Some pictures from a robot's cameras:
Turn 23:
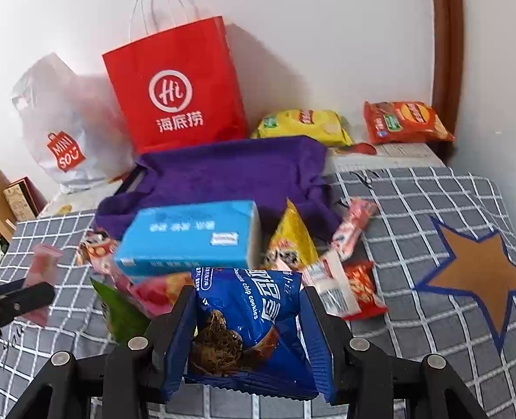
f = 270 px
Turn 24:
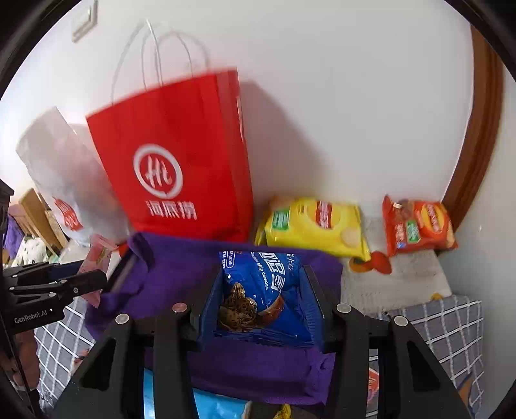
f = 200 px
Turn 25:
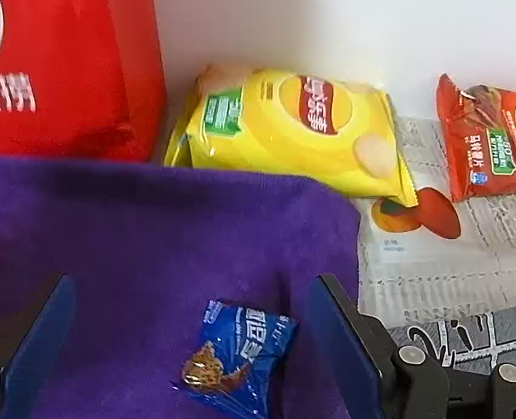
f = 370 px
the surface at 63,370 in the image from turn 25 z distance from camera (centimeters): 17.6
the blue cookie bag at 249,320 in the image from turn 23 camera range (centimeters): 9.6
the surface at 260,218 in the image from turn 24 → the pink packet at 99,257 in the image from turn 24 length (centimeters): 28.4
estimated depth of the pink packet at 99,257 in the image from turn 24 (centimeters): 13.7
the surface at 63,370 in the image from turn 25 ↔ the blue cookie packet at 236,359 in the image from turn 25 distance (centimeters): 9.8
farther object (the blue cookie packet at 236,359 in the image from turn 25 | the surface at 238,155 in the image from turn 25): surface at 238,155 in the image from turn 25
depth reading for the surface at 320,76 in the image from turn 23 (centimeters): 51.2
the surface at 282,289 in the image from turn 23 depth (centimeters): 10.7
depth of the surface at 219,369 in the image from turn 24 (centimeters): 18.3
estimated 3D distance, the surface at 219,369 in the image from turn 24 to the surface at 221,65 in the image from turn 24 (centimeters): 40.7
